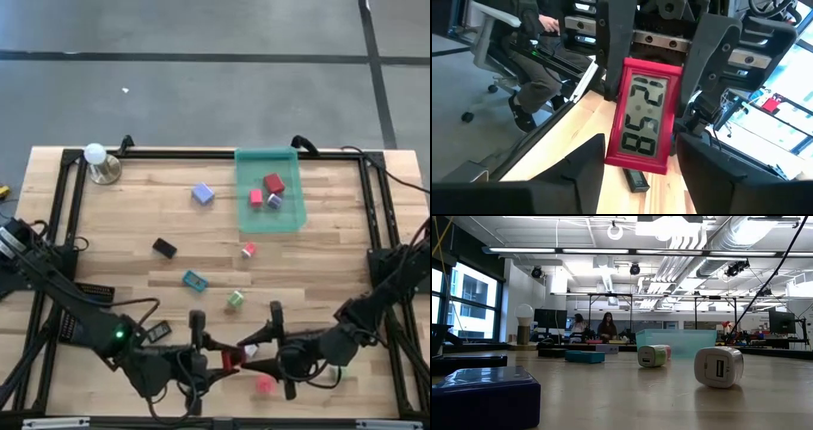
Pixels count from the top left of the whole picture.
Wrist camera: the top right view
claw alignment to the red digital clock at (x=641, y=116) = 2 mm to the left; 14 mm up
